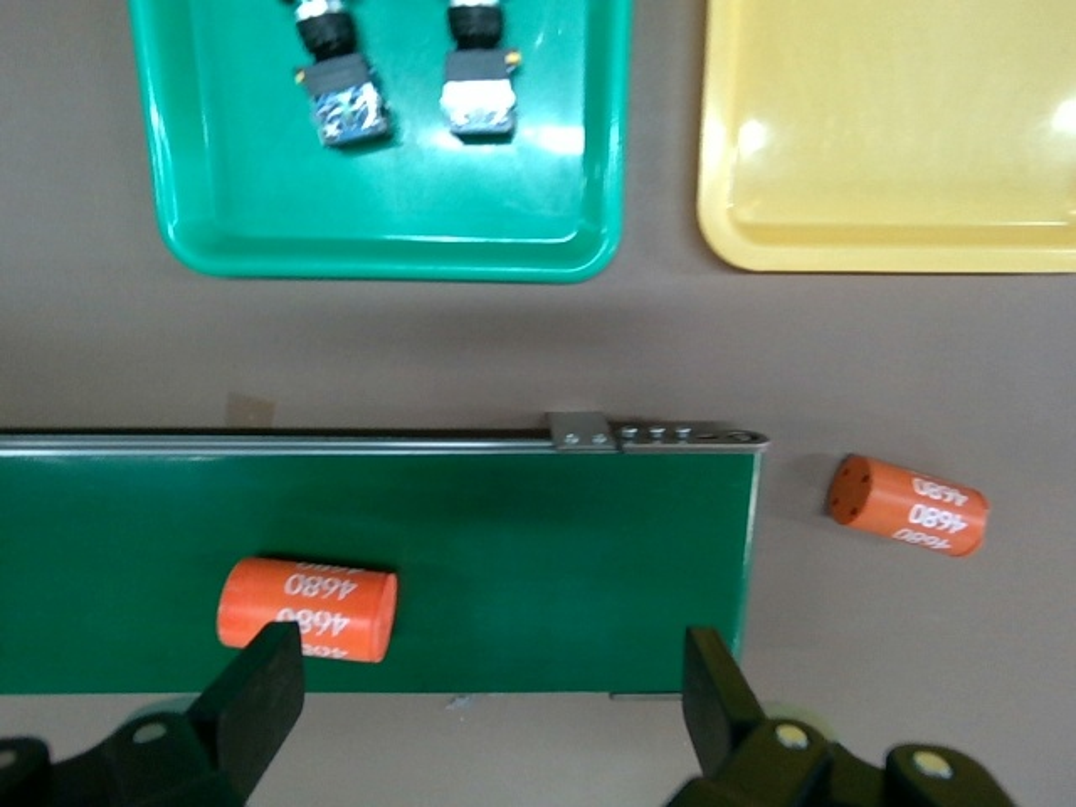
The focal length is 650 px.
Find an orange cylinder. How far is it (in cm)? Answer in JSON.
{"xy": [342, 606], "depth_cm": 32.5}
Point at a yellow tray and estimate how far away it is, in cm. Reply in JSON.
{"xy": [883, 135], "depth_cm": 36.2}
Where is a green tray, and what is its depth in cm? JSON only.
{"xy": [256, 202], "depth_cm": 36.9}
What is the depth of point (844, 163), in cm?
36.6
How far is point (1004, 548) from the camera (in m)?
0.43
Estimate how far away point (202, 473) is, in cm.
34.2
